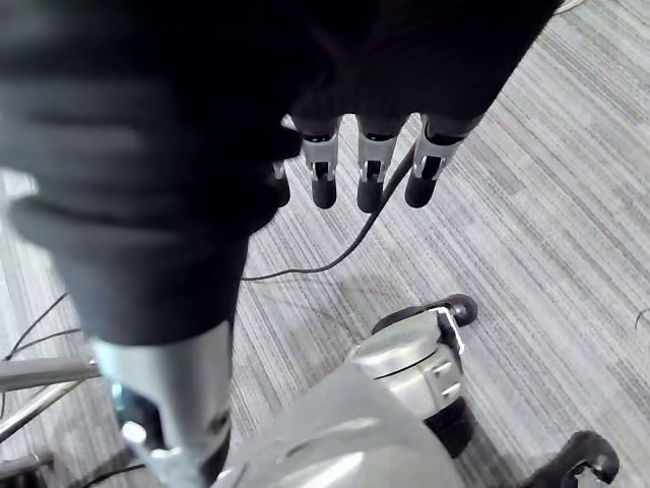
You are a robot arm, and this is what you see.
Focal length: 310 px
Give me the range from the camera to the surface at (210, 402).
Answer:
about 8.5 centimeters
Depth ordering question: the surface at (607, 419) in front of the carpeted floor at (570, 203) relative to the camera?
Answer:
yes
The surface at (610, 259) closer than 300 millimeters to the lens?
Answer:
no
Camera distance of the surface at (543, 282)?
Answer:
about 50.5 centimeters
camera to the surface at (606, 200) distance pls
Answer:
about 50.8 centimeters
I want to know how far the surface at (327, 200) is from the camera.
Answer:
about 19.6 centimeters
